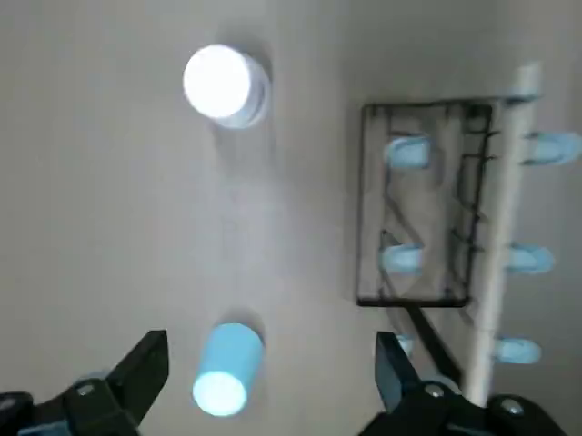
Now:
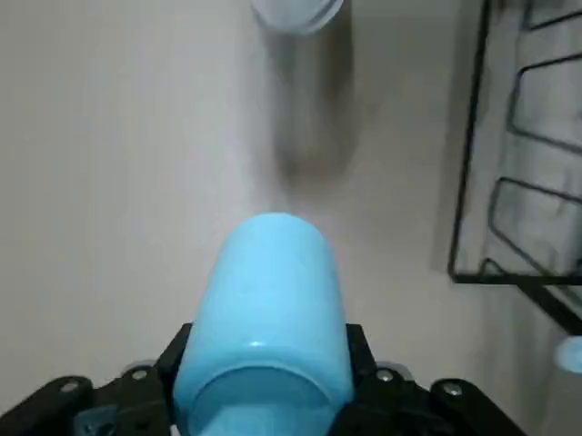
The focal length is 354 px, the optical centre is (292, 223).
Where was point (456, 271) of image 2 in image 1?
[360, 297]
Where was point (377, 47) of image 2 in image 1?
[291, 139]
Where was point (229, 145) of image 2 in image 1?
[188, 204]
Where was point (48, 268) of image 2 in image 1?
[47, 295]
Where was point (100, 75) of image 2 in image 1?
[95, 154]
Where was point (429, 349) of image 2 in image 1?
[345, 358]
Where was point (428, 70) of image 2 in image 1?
[328, 154]
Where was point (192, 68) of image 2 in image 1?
[162, 150]
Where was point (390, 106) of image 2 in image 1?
[303, 178]
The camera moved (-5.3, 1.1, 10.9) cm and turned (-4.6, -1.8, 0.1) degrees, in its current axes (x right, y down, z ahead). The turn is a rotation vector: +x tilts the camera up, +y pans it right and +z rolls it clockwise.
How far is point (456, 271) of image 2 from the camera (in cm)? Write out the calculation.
Same point in image 1: (360, 297)
Lens distortion: small
Without the rotation = (360, 297) rotated by (4.6, 1.8, -0.1) degrees = (371, 268)
Parallax in x = 371 - 456 = -85 px
Pixels from centre = 371 - 292 = 79 px
Depth = (focal length * move right - pixels from centre * move ahead) / parallax = (354 * (-5.3) - 79 * 10.9) / (-85) = (-1876.2 - 861.1) / (-85) = -2737.3 / (-85) = 32.2 cm
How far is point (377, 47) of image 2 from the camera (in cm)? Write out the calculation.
Same point in image 1: (291, 139)
Lens distortion: small
Without the rotation = (291, 139) rotated by (4.6, 1.8, -0.1) degrees = (302, 108)
Parallax in x = 302 - 377 = -75 px
Pixels from centre = 302 - 292 = 10 px
Depth = (focal length * move right - pixels from centre * move ahead) / parallax = (354 * (-5.3) - 10 * 10.9) / (-75) = (-1876.2 - 109) / (-75) = -1985.2 / (-75) = 26.5 cm
